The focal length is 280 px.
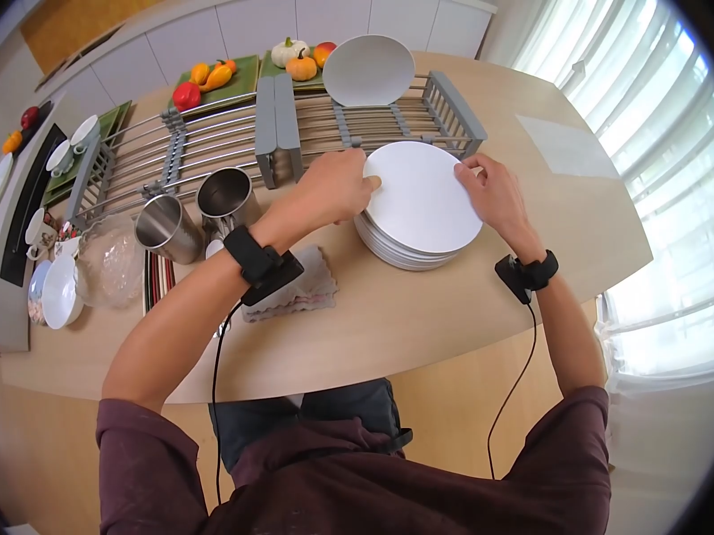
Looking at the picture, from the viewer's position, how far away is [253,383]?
330 millimetres

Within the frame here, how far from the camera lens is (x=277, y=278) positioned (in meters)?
0.26

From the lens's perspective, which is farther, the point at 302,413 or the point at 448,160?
the point at 302,413

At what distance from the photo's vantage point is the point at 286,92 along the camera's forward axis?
0.38 metres

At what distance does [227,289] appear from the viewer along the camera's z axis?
0.666 ft

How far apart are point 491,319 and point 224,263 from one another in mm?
376

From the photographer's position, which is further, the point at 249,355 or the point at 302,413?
the point at 302,413

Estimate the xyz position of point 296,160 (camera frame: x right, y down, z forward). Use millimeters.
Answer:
(-84, -155, 368)

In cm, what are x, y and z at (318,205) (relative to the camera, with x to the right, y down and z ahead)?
(-3.3, -5.4, 23.2)

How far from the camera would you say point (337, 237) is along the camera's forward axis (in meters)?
0.39

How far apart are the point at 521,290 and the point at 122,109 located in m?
0.97

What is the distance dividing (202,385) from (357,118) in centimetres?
53.7

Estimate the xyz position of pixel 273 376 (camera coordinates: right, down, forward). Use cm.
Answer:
(-10.9, 14.5, 33.2)

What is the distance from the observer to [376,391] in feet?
1.76

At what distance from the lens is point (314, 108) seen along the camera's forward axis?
477 mm

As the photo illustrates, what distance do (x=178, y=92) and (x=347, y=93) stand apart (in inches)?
14.70

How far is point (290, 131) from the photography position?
1.163 feet

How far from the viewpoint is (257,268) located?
0.664ft

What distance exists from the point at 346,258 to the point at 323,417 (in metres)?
0.33

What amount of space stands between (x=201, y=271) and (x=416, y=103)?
0.55m
